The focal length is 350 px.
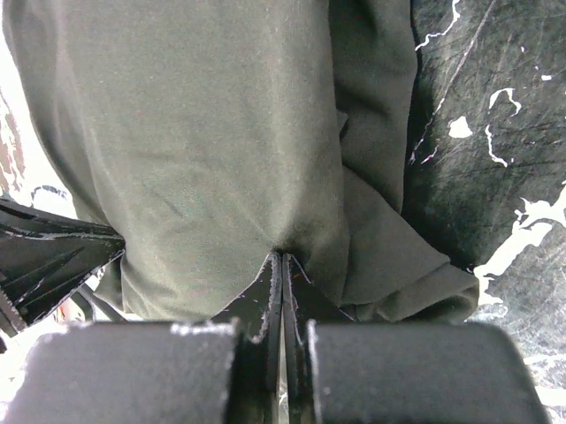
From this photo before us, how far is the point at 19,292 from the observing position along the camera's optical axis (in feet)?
0.623

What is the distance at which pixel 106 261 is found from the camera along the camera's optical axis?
230 millimetres

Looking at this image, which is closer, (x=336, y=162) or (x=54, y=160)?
(x=336, y=162)

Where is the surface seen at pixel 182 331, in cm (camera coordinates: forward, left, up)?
(3.5, 1.0, -1.2)

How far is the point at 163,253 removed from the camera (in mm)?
178

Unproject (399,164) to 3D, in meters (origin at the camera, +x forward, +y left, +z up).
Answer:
(0.123, -0.040, 0.018)

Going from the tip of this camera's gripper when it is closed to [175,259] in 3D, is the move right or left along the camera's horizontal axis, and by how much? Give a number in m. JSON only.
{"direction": "left", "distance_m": 0.054}

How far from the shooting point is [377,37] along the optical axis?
112 millimetres

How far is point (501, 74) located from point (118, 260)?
0.245m

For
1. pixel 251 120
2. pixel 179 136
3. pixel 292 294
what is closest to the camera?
pixel 292 294

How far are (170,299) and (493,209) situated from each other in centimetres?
16.4

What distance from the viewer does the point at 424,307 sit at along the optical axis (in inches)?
5.01

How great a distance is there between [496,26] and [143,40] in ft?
0.395

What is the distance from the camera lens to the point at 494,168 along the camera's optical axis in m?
0.108

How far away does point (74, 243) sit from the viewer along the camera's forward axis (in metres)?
0.206

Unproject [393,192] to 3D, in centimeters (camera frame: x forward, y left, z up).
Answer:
(12.8, -3.9, 0.9)

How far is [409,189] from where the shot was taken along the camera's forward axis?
128mm

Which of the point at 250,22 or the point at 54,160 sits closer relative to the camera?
the point at 250,22

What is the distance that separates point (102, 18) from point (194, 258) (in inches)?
4.27

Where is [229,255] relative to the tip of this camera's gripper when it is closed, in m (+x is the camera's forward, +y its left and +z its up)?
(0.008, 0.024, 0.001)

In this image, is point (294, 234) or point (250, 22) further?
point (294, 234)

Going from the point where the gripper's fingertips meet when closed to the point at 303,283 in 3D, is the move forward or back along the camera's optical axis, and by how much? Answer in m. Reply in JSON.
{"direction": "back", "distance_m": 0.044}

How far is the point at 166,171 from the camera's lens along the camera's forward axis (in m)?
0.157

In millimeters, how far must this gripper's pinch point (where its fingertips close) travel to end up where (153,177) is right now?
73

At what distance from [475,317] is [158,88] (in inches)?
6.01

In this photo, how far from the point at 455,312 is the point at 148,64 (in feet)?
0.501

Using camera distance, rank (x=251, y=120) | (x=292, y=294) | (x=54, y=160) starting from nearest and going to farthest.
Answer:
(x=292, y=294) → (x=251, y=120) → (x=54, y=160)
